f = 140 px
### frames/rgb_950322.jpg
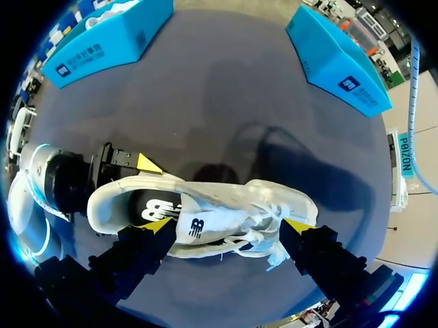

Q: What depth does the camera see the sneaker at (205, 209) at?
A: 4.3 inches
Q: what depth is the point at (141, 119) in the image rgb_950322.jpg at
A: 7.9 inches
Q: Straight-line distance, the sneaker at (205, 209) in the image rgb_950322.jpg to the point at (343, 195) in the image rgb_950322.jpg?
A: 13.3 inches
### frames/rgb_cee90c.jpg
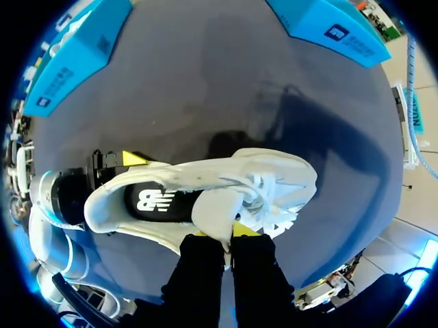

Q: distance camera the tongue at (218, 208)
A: 4.4 inches
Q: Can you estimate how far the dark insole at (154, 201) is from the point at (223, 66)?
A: 9.1 inches
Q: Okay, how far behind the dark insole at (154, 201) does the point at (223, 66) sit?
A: 1.1 inches
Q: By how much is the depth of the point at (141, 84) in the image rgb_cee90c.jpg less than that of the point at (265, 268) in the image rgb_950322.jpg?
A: 1.2 inches
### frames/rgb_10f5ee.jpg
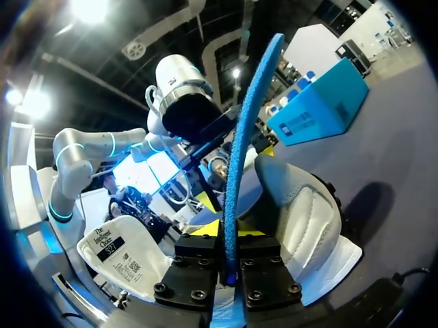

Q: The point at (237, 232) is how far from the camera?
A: 3.6 inches
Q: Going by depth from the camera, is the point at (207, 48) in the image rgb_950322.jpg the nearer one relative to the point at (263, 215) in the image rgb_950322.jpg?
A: no
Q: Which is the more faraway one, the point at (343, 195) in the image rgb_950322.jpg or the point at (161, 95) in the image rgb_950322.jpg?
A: the point at (343, 195) in the image rgb_950322.jpg
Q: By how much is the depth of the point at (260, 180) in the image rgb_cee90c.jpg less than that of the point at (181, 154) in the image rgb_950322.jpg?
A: 3.2 inches
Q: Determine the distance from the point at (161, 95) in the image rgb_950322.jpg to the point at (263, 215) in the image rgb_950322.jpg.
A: 9.7 inches
